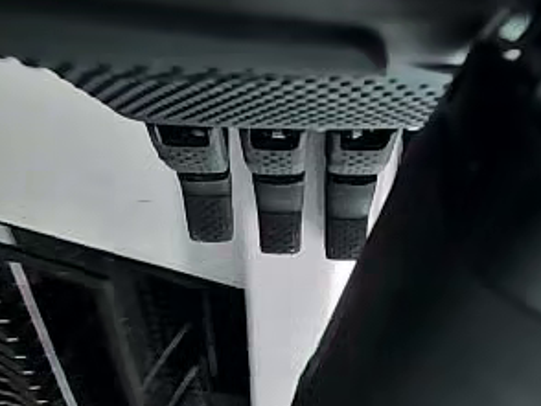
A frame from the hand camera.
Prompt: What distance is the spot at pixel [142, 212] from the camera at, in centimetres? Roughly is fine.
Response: approximately 28 centimetres

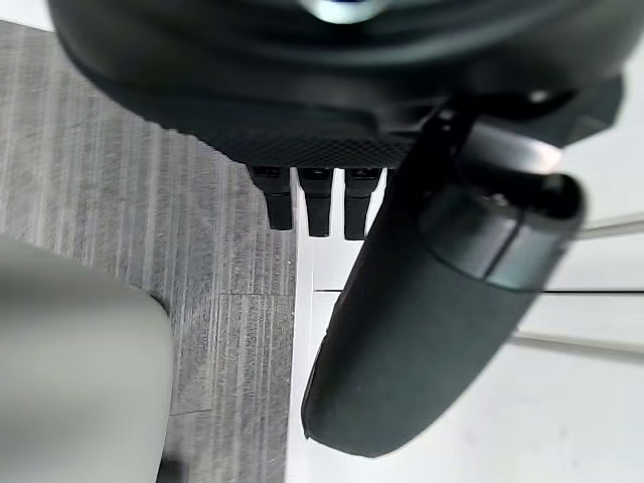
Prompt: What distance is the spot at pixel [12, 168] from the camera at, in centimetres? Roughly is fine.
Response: approximately 45 centimetres

